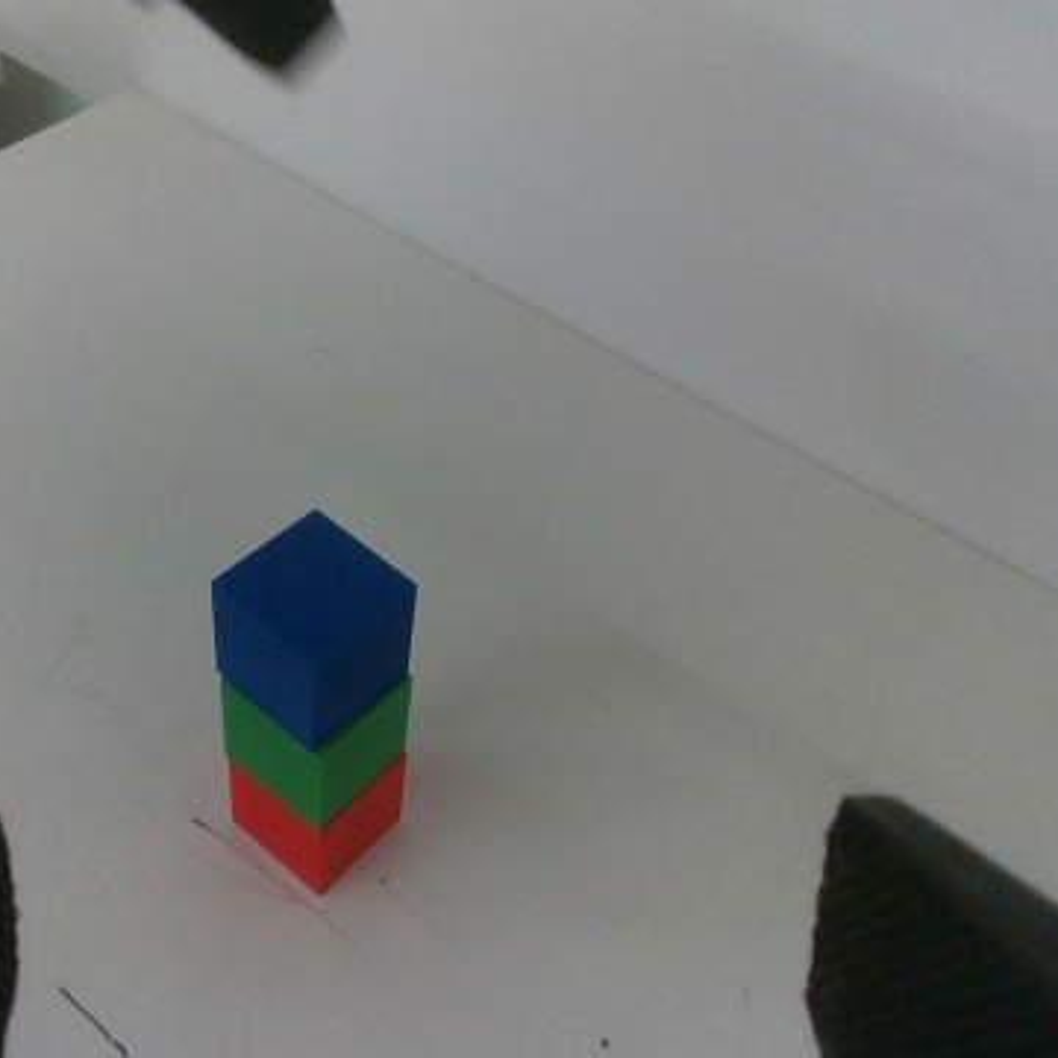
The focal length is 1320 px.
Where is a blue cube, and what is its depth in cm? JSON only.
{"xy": [315, 603], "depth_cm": 43.7}
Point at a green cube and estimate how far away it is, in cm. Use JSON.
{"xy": [315, 780], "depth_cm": 46.9}
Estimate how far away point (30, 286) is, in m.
0.794
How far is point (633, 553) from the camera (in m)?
0.665
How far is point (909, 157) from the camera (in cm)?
59.3
